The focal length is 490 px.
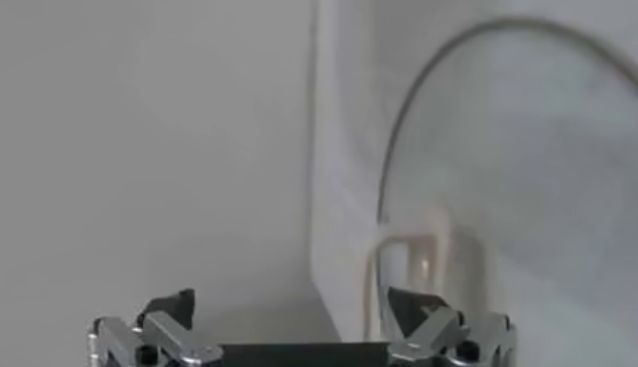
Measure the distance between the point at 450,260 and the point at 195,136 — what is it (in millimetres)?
424

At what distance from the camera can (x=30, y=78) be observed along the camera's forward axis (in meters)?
0.567

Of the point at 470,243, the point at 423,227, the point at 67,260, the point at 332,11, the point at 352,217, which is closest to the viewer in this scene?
the point at 470,243

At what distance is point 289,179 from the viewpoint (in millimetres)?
686

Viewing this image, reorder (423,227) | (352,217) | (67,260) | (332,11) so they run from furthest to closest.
(67,260) > (332,11) > (352,217) > (423,227)

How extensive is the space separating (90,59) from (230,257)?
32.8 cm

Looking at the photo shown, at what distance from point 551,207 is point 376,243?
226 mm

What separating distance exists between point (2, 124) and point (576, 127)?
62.4 centimetres

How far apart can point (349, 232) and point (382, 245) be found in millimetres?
93

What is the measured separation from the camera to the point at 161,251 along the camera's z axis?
2.193 feet

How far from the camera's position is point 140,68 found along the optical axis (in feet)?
1.961

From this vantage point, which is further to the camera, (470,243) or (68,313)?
(68,313)

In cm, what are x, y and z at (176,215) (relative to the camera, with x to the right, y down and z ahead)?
(-20.1, 4.5, 66.1)

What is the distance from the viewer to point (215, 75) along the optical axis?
0.624 meters

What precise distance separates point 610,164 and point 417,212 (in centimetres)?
16.8

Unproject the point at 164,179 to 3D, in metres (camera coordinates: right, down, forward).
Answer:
(-0.212, -0.006, 0.642)

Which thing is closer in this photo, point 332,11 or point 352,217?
point 352,217

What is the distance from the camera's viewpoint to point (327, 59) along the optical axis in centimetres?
59.0

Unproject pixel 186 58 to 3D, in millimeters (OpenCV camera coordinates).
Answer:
(-172, -161, 609)

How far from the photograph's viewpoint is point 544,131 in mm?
231

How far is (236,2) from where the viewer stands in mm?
606

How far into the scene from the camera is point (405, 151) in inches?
14.78
